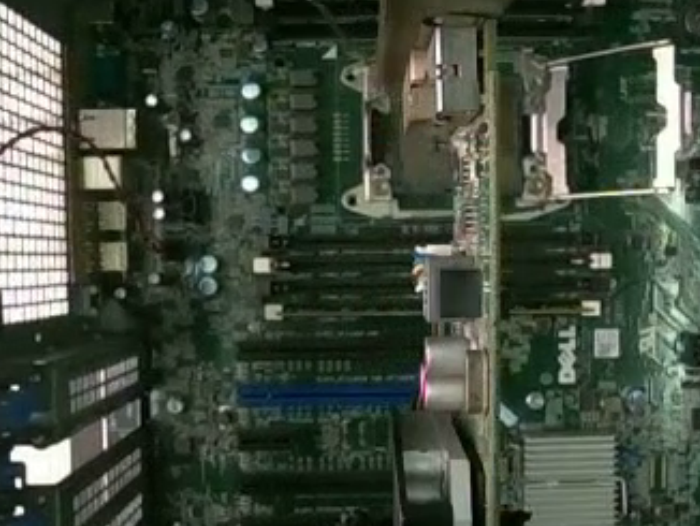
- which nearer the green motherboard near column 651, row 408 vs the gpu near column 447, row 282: The gpu.
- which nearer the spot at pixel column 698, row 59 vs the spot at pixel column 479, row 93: The spot at pixel column 479, row 93.
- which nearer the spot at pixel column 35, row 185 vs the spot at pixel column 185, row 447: The spot at pixel column 35, row 185.
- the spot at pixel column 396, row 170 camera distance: 38.2 centimeters.
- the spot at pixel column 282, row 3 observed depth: 38.2 centimeters.
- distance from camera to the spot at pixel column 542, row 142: 37.3 centimeters.
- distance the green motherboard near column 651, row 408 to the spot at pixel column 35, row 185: 27.9 centimeters.
